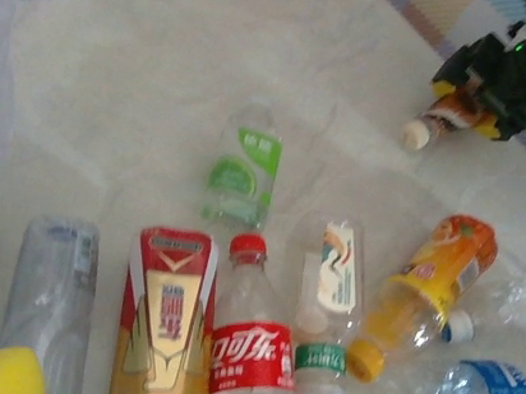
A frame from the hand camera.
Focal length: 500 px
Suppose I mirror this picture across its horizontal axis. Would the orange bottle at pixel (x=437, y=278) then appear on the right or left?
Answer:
right
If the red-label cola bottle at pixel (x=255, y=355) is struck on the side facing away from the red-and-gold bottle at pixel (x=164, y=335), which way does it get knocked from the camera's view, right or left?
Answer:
left
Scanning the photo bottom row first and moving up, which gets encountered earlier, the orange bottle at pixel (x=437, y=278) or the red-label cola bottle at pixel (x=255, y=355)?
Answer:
the red-label cola bottle
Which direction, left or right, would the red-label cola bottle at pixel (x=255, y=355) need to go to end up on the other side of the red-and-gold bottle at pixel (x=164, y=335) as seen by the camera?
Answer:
left
